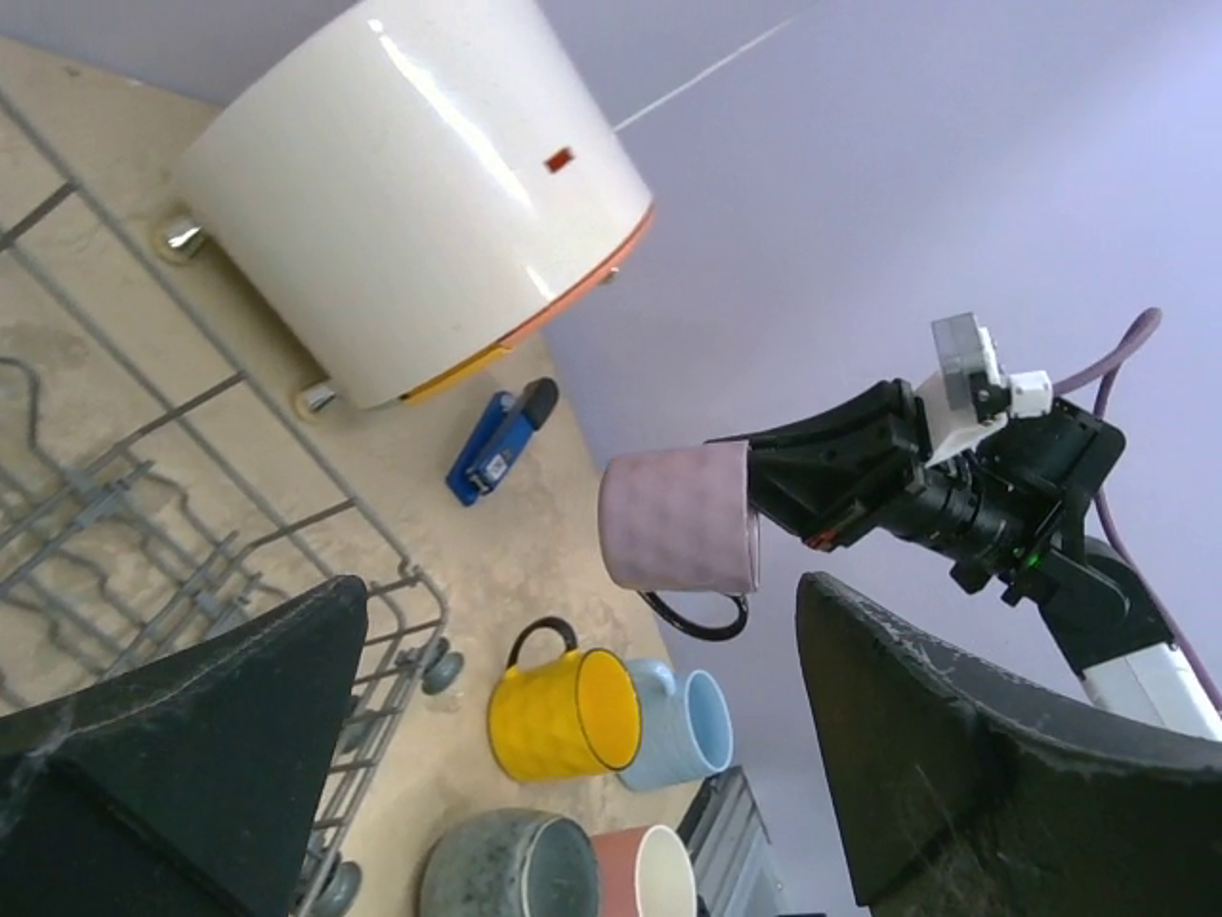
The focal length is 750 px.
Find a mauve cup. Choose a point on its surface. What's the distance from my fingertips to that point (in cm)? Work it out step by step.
Where the fingertips would meet: pixel (579, 590), depth: about 14.8 cm
Mauve cup: pixel (676, 520), depth: about 41.6 cm
Ahead = object depth - fingertip depth = 41.6 - 14.8 = 26.8 cm
Right of the fingertips: about 4.0 cm
Down from the fingertips: about 0.6 cm
Distance = sqrt(ahead^2 + right^2 + down^2) = sqrt(26.8^2 + 4.0^2 + 0.6^2) = 27.1 cm
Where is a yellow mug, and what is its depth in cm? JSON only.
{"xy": [566, 715], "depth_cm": 51.6}
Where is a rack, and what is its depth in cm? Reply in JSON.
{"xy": [142, 545], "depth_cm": 37.6}
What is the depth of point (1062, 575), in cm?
42.7
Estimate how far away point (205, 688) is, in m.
0.09
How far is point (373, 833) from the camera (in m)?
0.44
